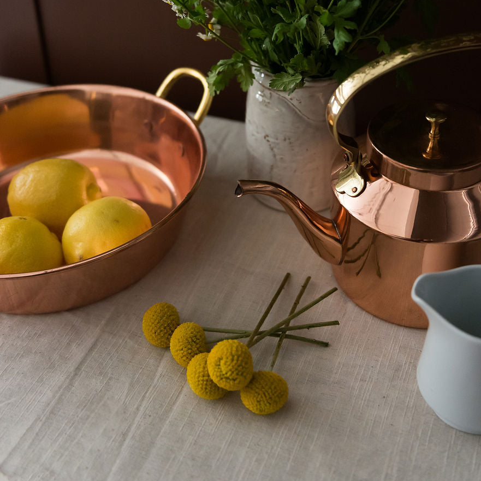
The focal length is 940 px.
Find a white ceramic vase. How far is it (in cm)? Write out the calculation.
Location: (290, 138)
Edges: (267, 72), (314, 208)
Apparent size = sqrt((314 - 267)^2 + (208 - 72)^2) = 144 px
True size: about 12.6 cm
Distance from the camera = focal length * true size / apparent size = 940 * 12.6 / 144 = 82.2 cm
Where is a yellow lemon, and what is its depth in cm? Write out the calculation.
Location: (52, 190)
Edges: (7, 200), (96, 182)
Apparent size = sqrt((96 - 7)^2 + (200 - 182)^2) = 91 px
True size: about 7.9 cm
Distance from the camera = focal length * true size / apparent size = 940 * 7.9 / 91 = 81.6 cm
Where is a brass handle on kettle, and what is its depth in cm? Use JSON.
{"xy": [419, 54], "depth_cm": 64.3}
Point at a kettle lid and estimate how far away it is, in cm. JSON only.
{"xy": [431, 137], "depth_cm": 69.5}
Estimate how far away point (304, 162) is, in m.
0.830
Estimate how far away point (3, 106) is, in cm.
91.1
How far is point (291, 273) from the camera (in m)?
0.796
